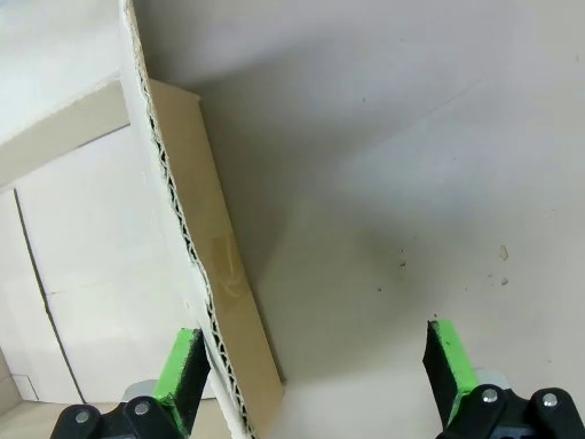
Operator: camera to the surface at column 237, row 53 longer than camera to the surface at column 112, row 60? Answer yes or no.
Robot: yes
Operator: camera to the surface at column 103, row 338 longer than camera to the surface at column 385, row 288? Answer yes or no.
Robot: yes
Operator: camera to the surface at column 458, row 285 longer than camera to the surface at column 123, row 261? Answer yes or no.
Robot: no
